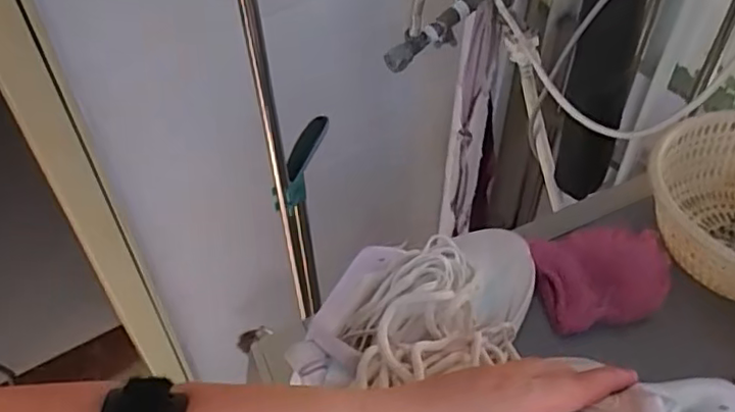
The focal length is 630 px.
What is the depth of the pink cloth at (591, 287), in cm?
58.5
